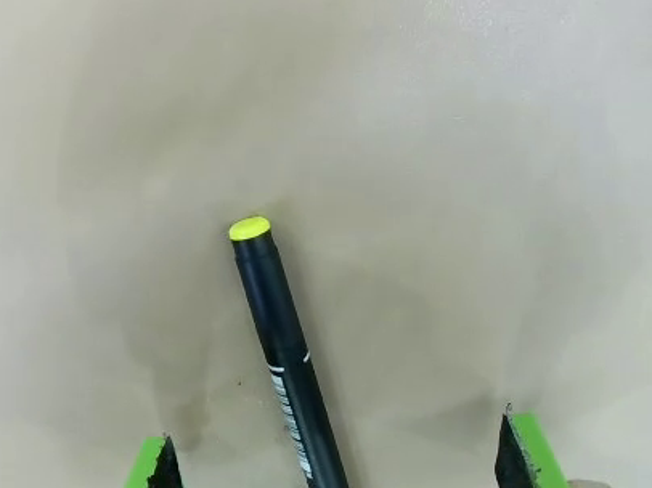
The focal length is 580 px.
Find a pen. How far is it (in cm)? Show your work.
Location: (277, 325)
Edges: (284, 417), (324, 405)
Apparent size = sqrt((324 - 284)**2 + (417 - 405)**2) = 42 px
Actual size ~ 1.0 cm
Distance = focal length * actual size / apparent size = 580 * 1.0 / 42 = 13.8 cm
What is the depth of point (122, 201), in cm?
12.9
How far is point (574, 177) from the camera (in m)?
0.123
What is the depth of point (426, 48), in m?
0.114
